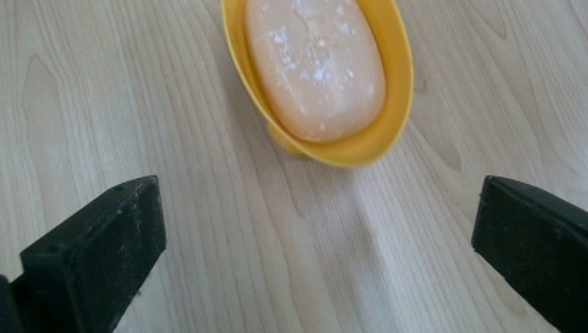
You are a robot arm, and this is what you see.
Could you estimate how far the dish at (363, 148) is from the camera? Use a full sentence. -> The camera depth at the dish at (363, 148) is 14.0 centimeters.
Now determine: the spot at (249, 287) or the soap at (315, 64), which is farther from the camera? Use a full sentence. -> Of the pair the spot at (249, 287) and the soap at (315, 64), the one farther out is the spot at (249, 287).
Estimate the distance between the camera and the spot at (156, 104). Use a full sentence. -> Relative to the camera, the spot at (156, 104) sits at a depth of 18.8 centimeters.
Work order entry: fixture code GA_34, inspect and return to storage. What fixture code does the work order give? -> GA_34
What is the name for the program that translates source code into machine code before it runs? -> A compiler
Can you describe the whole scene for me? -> A yellow oval dish holding a smooth, pale peach bar that looks like soap sits on a light wood-grain surface. Two dark gripper fingers reach in from the left and right edges of the view. The top of the dish is cut off by the edge of the photo.
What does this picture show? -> It shows a pale, soap-like bar in a yellow dish on a wood-grain surface, seen between two dark gripper fingers.
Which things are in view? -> A yellow dish, a pale peach bar, a light wood-grain surface and two dark gripper fingers.
